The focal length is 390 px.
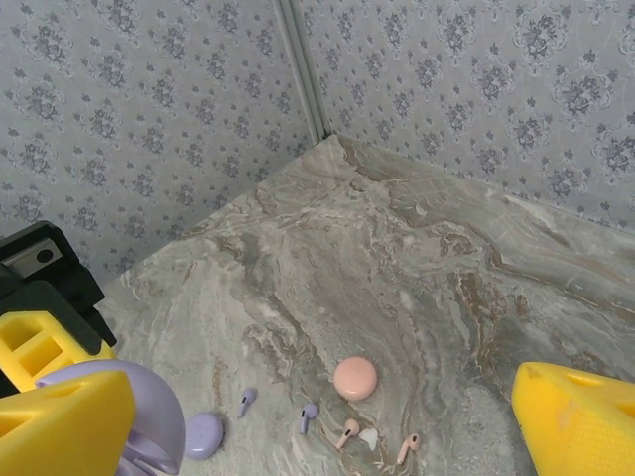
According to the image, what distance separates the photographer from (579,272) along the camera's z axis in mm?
478

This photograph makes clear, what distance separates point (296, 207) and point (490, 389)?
0.445m

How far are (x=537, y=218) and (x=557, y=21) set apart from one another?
254 millimetres

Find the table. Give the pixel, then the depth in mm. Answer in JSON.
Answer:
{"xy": [447, 258], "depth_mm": 546}

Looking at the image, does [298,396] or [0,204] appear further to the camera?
[0,204]

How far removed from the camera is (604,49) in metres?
0.421

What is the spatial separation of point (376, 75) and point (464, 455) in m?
0.613

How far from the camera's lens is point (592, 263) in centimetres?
48.2

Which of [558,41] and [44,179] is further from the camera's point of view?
[44,179]

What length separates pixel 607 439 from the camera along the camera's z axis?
65 millimetres

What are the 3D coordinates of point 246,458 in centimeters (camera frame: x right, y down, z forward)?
(-7.8, 23.8, 41.6)

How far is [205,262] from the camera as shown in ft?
2.218

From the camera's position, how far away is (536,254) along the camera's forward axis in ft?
1.686

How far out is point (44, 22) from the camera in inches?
21.87

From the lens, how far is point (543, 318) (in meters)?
0.446

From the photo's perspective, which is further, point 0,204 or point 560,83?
point 0,204

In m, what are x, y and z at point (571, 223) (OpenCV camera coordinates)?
(0.352, -0.021, 0.536)

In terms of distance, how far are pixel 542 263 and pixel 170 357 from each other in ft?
1.704
